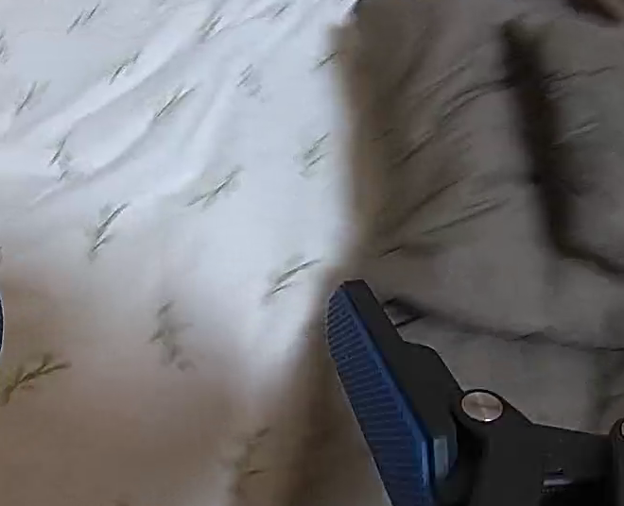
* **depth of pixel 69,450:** 16.4 cm.
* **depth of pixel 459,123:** 22.3 cm.
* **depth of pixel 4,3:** 27.4 cm.
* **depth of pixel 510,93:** 23.1 cm.
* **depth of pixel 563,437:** 8.5 cm.
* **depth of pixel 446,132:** 22.3 cm.
